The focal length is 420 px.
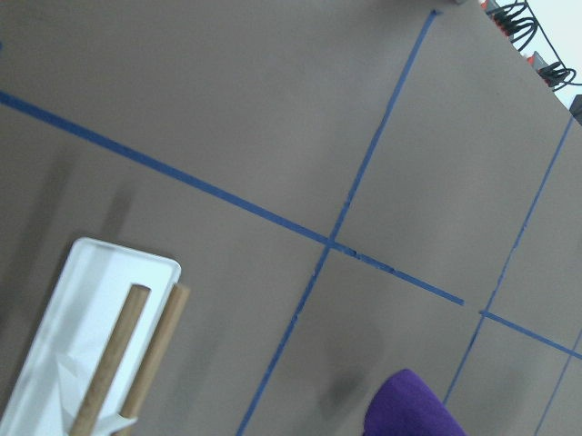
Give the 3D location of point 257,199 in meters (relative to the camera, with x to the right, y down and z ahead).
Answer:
(-0.039, -0.024, 0.486)

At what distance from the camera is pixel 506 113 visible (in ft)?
2.23

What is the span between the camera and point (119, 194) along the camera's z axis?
410 millimetres

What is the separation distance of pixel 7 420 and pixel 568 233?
965mm

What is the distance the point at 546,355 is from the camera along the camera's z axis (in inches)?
36.12

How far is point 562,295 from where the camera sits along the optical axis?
897mm

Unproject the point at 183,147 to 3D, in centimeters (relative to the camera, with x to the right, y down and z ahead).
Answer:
(-11.0, -7.5, 43.2)

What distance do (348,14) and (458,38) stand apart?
0.20 m

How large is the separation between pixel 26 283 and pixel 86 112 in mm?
166

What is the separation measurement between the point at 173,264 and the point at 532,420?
931 mm

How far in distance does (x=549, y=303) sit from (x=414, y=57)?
0.63 metres

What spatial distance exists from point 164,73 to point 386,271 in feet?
1.30

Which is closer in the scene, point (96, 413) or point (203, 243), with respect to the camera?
point (96, 413)

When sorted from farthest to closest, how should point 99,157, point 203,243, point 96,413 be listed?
point 203,243
point 99,157
point 96,413

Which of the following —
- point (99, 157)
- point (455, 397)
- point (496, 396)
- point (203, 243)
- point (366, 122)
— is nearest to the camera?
point (99, 157)

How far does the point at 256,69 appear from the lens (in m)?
0.46

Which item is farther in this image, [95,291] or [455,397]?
[455,397]

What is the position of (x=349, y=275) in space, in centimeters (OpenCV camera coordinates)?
(8.0, 7.6, 58.0)

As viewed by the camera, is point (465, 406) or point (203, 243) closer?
point (203, 243)

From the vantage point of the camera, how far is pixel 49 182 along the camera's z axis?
14.88 inches

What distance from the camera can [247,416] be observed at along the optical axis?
54.3cm

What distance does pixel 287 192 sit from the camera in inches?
19.87

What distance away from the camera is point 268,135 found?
0.48 m
